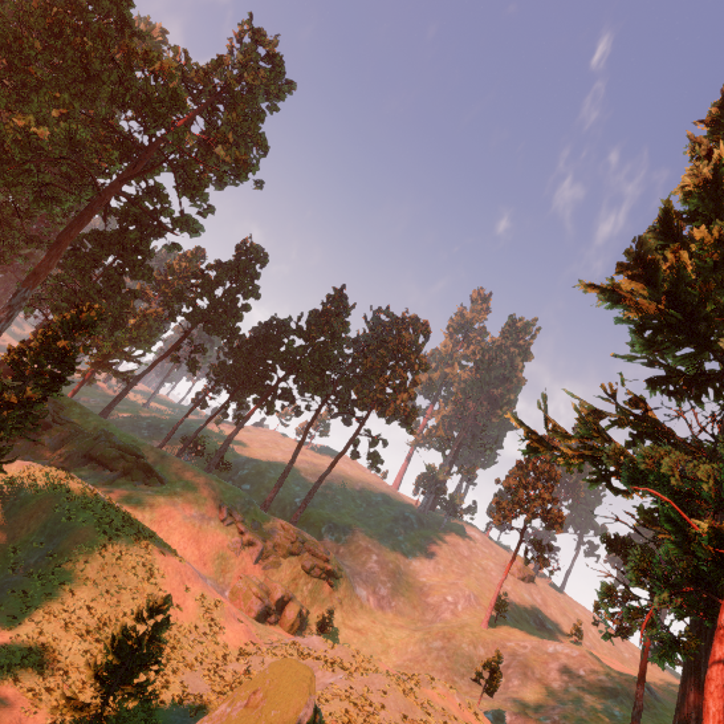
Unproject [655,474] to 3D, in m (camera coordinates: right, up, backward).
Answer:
(13.80, -5.25, -19.68)

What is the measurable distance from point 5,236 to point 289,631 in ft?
152

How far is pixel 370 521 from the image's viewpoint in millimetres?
67692

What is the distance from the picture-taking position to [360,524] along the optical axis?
6491 cm

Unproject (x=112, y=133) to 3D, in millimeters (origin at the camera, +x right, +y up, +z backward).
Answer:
(-26756, 24552, -45672)

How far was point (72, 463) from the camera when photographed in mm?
41489

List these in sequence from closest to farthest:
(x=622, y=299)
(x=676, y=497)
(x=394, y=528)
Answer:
(x=676, y=497), (x=622, y=299), (x=394, y=528)

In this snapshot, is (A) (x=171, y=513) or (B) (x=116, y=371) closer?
(A) (x=171, y=513)

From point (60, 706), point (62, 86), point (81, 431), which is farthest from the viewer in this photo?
point (81, 431)

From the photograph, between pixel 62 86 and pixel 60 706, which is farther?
pixel 62 86

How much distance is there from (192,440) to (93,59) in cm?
4578

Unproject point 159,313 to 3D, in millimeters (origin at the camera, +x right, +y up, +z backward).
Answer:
(-30786, 7426, -65422)

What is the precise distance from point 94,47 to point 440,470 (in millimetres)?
74422

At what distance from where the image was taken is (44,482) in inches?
1186

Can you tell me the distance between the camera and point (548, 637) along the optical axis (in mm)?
57271

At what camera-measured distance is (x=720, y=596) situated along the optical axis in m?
19.5

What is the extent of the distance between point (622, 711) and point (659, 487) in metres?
30.8

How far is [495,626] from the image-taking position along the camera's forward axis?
50003 mm

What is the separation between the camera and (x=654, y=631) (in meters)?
16.5

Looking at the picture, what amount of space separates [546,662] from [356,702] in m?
29.7

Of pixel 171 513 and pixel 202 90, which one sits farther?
pixel 202 90

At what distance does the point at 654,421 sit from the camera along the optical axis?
95.7ft

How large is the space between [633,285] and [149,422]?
69.4 metres
